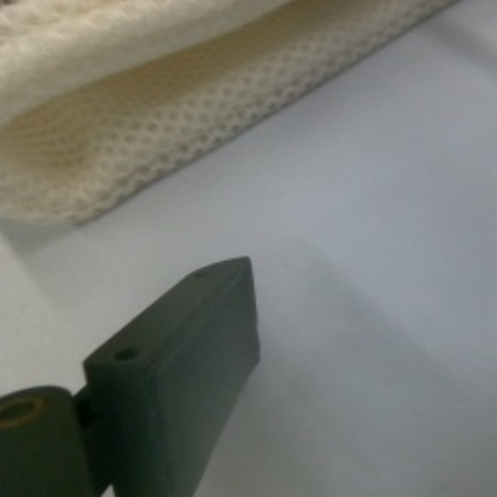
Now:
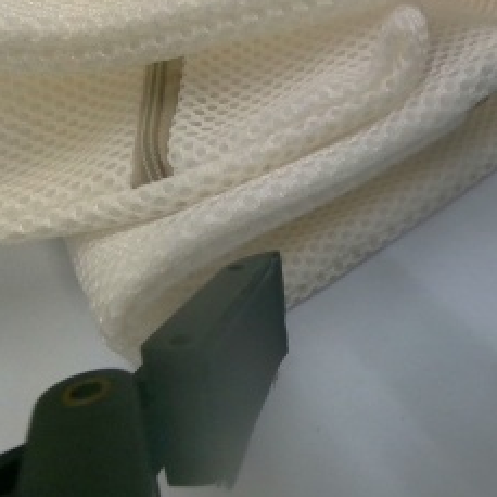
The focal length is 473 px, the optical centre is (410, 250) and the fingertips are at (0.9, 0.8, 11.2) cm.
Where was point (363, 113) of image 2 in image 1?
out of view
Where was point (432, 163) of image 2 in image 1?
[316, 24]
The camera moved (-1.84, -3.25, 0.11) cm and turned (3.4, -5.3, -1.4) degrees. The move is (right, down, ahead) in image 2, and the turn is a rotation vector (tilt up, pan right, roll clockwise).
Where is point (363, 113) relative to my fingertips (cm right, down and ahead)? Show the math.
In image 1: out of view, so can't triangulate
Depth by eye ≈ 13.1 cm
Right of the camera = (x - centre x) · depth / focal length = (363 - 410) · 13.1 / 473 = -1.3 cm
Down from the camera = (y - centre y) · depth / focal length = (113 - 250) · 13.1 / 473 = -3.8 cm
Offset = (right, down, depth) - fingertips = (-1.3, -3.8, 13.1) - (0.9, 0.8, 11.2) = (-2.2, -4.6, 1.9) cm
Between the fingers? no
